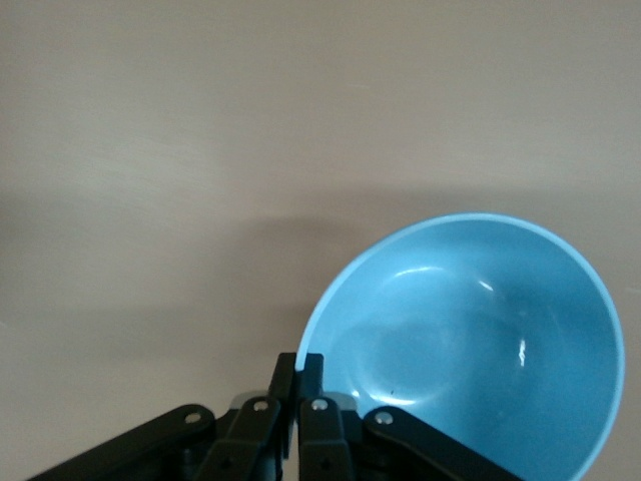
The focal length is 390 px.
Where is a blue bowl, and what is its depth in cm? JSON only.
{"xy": [473, 323], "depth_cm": 18.6}
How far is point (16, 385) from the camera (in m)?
0.245
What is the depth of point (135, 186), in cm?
23.6
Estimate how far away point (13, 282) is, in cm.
23.7
